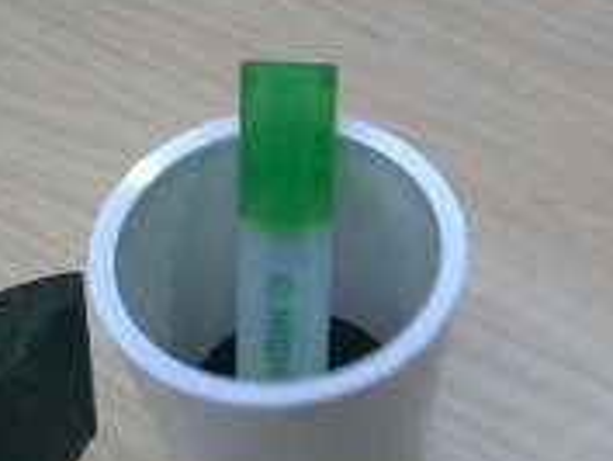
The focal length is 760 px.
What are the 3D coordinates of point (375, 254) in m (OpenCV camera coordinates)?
(0.020, 0.007, 0.219)

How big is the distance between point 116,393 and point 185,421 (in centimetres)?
10.0

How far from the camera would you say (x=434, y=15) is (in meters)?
0.39

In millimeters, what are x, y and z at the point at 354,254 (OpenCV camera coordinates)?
(15, 7, 226)

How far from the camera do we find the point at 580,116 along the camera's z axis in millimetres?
337

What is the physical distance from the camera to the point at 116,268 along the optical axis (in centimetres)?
17.3

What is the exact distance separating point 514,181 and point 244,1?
18.2 centimetres

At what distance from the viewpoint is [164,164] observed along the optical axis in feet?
0.63

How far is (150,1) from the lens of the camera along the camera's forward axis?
0.41 m

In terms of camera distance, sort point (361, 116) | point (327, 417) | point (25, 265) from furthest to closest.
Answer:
point (361, 116), point (25, 265), point (327, 417)

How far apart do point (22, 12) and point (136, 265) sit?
276 millimetres

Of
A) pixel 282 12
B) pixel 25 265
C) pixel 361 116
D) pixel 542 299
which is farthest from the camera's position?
pixel 282 12

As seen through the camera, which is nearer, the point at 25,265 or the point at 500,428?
the point at 500,428

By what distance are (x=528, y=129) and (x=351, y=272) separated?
0.14 metres

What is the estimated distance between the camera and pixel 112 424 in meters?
0.25

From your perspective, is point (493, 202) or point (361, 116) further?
point (361, 116)

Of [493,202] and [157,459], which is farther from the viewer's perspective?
[493,202]

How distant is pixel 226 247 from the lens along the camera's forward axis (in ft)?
0.72

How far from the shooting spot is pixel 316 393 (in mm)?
148

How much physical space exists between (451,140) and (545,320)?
0.10 m

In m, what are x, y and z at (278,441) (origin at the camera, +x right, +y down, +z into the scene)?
(-0.006, 0.045, 0.160)

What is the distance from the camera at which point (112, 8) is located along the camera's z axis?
40.7cm
